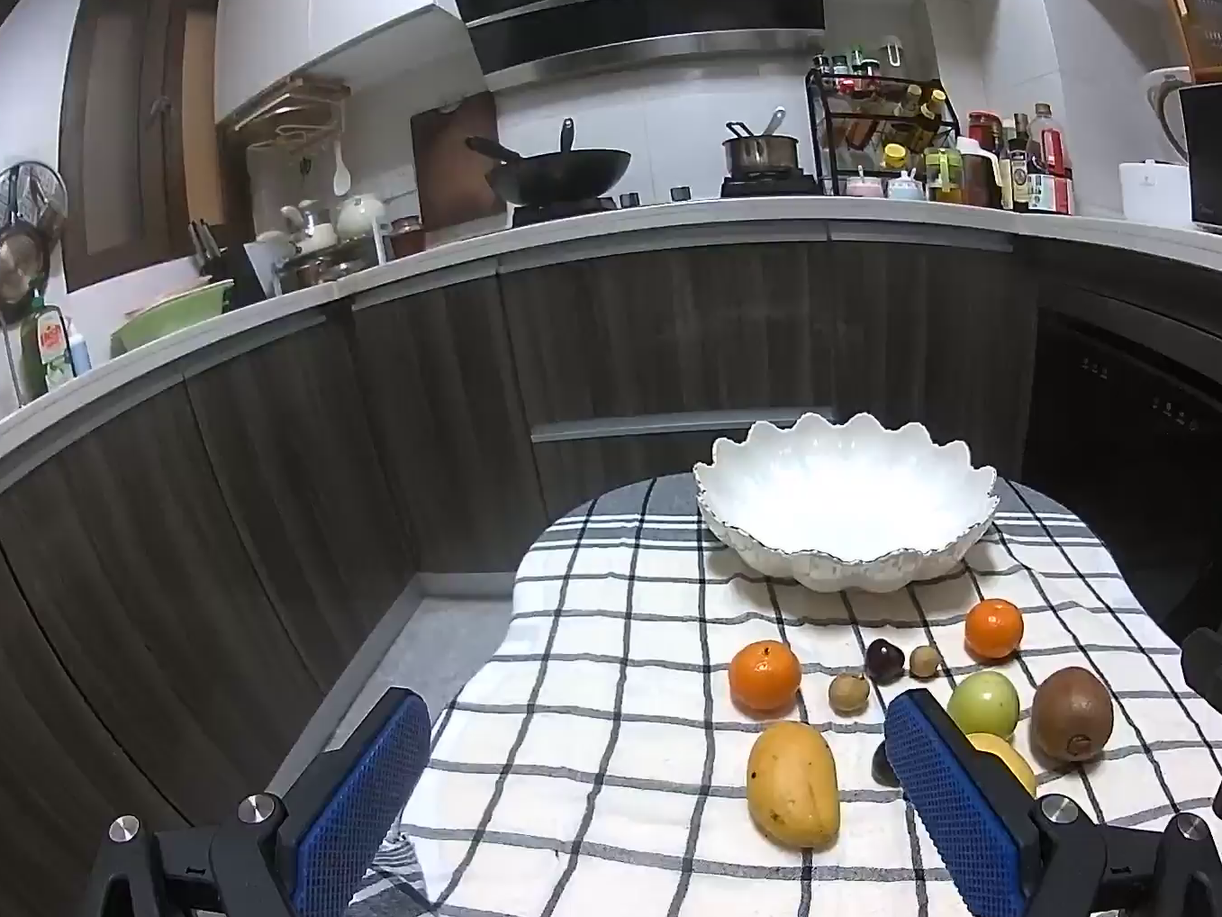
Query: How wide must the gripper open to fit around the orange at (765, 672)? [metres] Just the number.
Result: 0.046
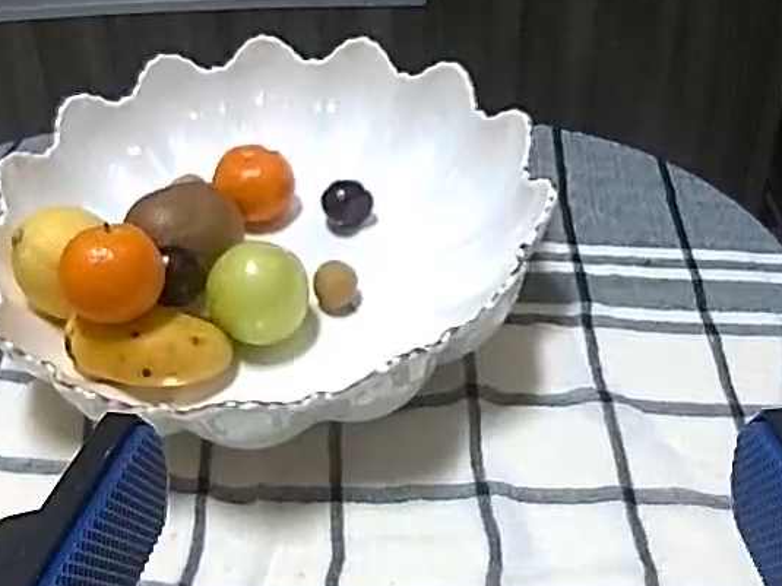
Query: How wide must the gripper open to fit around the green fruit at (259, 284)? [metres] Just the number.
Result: 0.048
